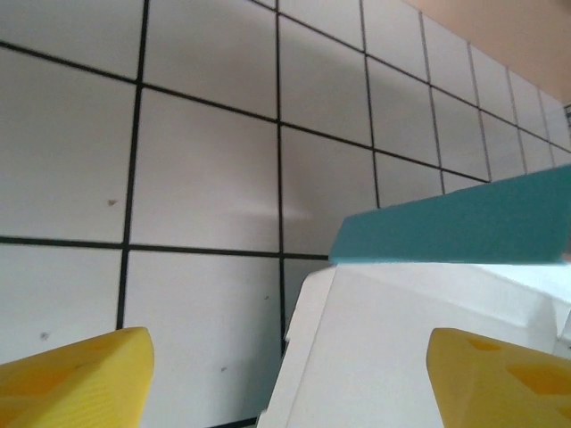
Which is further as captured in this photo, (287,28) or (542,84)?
(542,84)

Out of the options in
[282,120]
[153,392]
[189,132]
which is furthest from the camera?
[282,120]

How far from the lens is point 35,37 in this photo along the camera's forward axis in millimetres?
188

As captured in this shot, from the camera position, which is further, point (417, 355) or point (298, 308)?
point (417, 355)

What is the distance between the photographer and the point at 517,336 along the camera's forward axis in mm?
330

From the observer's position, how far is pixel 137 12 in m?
0.222

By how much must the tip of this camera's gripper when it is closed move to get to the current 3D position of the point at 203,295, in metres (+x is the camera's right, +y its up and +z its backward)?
(-0.049, -0.013, -0.115)

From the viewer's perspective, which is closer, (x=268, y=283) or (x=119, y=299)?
(x=119, y=299)

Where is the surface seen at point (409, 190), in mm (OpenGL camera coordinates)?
(120, 24, -335)

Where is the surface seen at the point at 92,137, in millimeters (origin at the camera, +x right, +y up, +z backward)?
(-105, 43, -193)

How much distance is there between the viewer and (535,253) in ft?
0.321

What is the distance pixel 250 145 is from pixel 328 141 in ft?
0.245

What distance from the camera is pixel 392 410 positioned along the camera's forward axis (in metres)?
0.256

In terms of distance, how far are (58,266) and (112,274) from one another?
2.5cm

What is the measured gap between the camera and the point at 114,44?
210mm

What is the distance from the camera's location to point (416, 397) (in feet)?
0.879

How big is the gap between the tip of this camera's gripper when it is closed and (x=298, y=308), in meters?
0.104

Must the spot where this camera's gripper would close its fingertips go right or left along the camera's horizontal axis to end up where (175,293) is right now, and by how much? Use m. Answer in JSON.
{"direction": "left", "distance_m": 0.063}

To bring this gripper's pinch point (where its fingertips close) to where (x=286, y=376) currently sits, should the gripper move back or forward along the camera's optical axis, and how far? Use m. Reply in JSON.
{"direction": "forward", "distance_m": 0.107}

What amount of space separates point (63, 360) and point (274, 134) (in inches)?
8.39

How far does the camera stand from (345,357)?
236mm

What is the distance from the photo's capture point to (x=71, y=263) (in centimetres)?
17.6

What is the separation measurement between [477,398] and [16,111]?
0.729ft

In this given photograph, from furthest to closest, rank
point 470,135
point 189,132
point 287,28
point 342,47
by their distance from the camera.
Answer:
point 470,135
point 342,47
point 287,28
point 189,132

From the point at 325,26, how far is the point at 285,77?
0.080 m

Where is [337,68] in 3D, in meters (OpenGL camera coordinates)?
(0.048, 0.132, -0.314)
